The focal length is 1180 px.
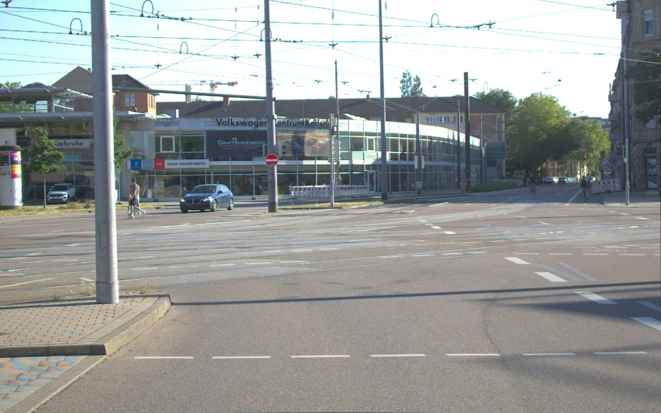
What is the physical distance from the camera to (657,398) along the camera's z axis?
872cm

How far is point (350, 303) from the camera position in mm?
15278

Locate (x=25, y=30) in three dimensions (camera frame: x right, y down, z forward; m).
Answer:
(-7.46, -4.22, 29.10)

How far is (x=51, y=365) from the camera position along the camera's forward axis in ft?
32.2

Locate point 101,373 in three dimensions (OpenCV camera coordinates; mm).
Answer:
(-1822, 1367, 9468)

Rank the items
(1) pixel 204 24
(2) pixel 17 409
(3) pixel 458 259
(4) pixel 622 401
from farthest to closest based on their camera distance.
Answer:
(1) pixel 204 24, (3) pixel 458 259, (4) pixel 622 401, (2) pixel 17 409

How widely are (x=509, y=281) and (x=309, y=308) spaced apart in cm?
471

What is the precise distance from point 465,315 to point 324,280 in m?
4.30

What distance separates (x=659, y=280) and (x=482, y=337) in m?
7.47

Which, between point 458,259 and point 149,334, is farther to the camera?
point 458,259

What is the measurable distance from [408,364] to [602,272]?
10253mm

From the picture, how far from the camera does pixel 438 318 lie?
13.7m

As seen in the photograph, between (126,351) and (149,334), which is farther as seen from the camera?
(149,334)

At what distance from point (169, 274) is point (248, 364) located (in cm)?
948

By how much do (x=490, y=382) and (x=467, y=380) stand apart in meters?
0.22

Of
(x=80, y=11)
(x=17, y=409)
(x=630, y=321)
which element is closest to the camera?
(x=17, y=409)

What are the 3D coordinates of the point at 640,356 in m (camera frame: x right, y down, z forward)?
(2.88, 1.41, 10.86)

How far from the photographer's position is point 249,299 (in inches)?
611

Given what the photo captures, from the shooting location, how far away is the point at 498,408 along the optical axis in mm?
8139

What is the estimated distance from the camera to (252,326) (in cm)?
1282

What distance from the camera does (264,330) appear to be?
12.4m

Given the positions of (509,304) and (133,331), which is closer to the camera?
(133,331)

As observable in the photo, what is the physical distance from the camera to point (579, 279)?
18691 millimetres
